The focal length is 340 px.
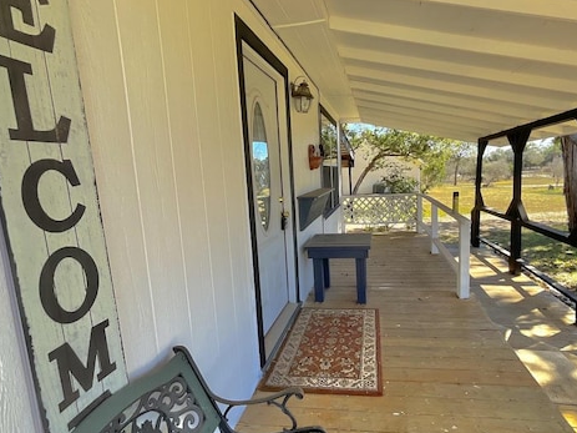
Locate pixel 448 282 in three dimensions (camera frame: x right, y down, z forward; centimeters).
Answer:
(200, 82, 397)

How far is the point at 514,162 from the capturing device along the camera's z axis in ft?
16.4

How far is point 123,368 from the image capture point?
3.47ft

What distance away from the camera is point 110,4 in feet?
3.60

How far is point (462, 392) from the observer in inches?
79.2

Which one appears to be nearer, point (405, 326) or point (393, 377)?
point (393, 377)

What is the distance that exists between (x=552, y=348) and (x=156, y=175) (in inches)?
144

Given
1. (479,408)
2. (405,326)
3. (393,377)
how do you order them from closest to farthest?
1. (479,408)
2. (393,377)
3. (405,326)

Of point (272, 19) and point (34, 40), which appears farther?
point (272, 19)

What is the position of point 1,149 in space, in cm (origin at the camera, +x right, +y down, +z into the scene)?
(-57, -14, 76)

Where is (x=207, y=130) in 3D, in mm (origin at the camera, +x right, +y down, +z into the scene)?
(-371, -411, 1675)

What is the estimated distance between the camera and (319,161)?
429 cm

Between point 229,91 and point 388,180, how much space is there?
29.8 feet

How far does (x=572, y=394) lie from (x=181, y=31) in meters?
3.02

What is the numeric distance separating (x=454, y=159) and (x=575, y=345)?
44.8 feet

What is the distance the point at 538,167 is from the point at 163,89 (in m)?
10.7

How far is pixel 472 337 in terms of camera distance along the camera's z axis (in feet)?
8.68

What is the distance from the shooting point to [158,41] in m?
1.33

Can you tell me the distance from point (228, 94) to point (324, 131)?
137 inches

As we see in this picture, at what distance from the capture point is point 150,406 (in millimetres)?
1104

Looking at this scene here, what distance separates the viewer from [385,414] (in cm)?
190

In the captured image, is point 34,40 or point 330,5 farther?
point 330,5

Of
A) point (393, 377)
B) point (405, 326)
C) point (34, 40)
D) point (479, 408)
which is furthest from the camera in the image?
point (405, 326)
